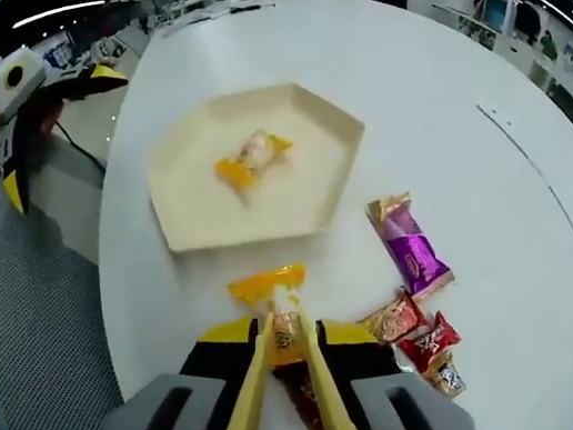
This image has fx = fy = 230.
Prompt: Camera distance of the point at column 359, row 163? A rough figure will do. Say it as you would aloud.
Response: two hundred nineteen millimetres

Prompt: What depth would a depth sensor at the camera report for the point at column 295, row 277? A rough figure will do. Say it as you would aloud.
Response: one hundred forty-seven millimetres

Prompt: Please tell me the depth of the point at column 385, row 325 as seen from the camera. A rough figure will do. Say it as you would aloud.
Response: one hundred thirty millimetres

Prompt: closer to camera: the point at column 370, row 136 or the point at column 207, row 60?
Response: the point at column 370, row 136

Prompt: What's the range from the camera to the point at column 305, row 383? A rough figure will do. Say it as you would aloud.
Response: one hundred nineteen millimetres

